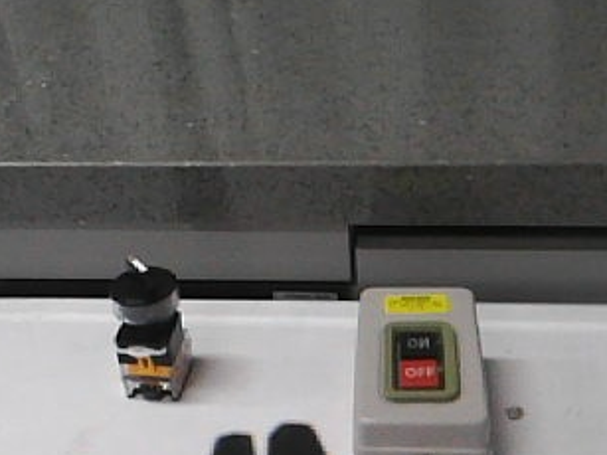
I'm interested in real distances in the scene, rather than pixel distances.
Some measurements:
I'd like to know the distance between point (153, 76) and point (127, 129). No need to be exact. Tell me briefly. 79 mm or so.
I'd like to know the distance between point (147, 444) and point (14, 6). No need to be exact. Tell me briefly. 437 mm or so.
I'd like to know the distance between point (495, 54) and point (578, 135). No need to be exact. Tell me briefly. 124 mm or so.
What's the depth to point (495, 54)? No need to be exact. Tell me briefly. Roughly 634 mm.
